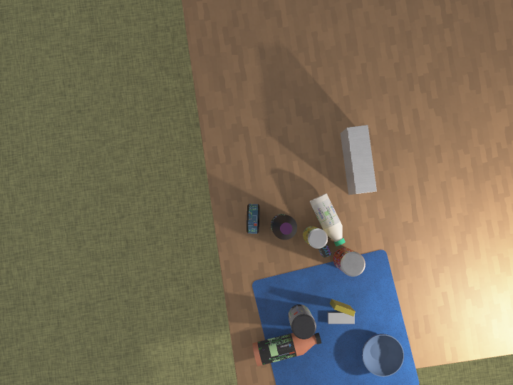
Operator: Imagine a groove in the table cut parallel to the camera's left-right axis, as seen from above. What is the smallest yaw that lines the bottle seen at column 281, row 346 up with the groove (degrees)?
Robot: around 14°
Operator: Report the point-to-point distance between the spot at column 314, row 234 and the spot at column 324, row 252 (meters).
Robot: around 0.097 m
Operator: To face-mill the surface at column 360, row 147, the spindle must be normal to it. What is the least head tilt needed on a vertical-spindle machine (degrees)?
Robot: around 0°
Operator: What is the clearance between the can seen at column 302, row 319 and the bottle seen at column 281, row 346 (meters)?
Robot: around 0.006 m
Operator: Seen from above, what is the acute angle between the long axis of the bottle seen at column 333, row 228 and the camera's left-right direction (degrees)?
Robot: around 64°
